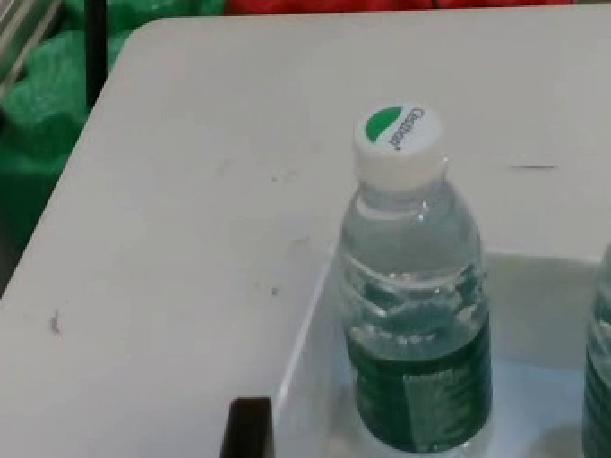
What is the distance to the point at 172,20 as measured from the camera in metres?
0.81

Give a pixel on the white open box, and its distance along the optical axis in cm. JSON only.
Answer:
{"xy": [314, 349], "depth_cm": 48.2}

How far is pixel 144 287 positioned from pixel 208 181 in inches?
3.58

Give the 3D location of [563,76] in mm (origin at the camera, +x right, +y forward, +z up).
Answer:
(164, 693, 98)

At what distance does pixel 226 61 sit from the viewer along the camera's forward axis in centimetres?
76.0

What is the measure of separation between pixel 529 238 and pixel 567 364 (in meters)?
0.09

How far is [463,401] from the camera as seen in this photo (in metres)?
0.45

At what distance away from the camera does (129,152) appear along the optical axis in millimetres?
704

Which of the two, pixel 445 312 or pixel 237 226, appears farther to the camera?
pixel 237 226

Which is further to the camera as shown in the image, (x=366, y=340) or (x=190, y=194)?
(x=190, y=194)

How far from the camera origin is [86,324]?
0.60 m

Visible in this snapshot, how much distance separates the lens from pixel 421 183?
381 millimetres

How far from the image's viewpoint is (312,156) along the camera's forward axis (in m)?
0.67

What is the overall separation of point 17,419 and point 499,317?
0.25 meters

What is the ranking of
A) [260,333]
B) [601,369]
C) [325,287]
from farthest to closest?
1. [260,333]
2. [325,287]
3. [601,369]

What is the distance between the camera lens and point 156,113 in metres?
0.73

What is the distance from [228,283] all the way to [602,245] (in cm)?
20.6

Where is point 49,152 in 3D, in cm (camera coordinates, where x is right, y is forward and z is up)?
(-20.2, 85.8, 6.0)
